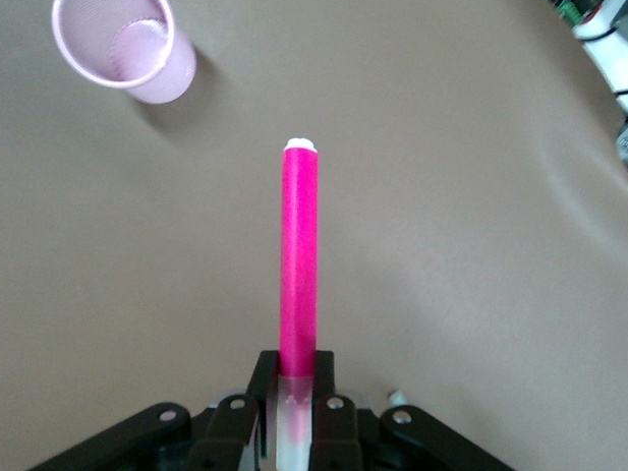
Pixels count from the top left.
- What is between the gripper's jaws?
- A bright pink marker.
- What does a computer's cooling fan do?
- It moves air to carry heat away from the computer's parts.
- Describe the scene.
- A black gripper holds a bright pink marker upright in the view, above a plain greyish-beige surface. A pale pink mesh cup sits at the upper left, and part of a white device with black wires and a bit of green shows at the upper right.
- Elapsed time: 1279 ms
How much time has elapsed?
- 1279 ms have elapsed.
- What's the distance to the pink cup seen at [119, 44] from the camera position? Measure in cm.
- Roughly 38.9cm
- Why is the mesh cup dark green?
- It isn't; it's pale pink.
